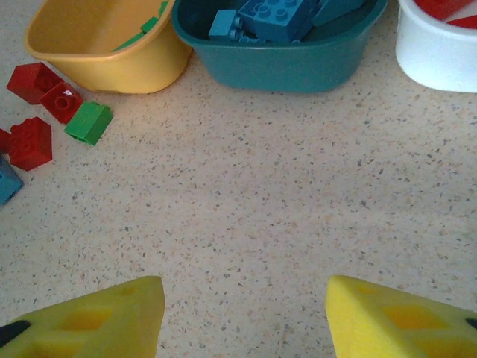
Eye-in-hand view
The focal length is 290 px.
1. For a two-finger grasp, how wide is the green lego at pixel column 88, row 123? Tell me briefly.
3.5 cm wide.
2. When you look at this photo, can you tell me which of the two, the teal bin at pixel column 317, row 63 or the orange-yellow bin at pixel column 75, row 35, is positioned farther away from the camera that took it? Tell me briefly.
The orange-yellow bin.
